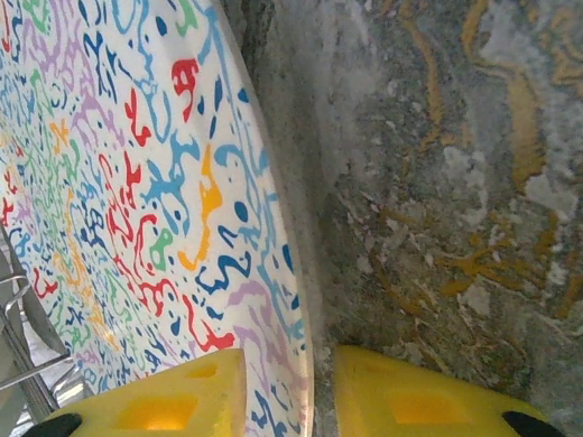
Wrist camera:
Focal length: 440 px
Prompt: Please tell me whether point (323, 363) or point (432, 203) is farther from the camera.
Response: point (323, 363)

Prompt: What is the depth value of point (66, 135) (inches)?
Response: 5.9

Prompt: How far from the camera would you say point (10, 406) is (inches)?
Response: 14.7

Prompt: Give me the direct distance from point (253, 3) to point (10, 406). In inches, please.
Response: 16.7

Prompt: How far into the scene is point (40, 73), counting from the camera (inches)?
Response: 5.8

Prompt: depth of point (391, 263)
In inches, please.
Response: 3.0

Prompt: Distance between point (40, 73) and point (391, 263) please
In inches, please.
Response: 5.5

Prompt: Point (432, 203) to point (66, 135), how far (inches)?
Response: 5.2

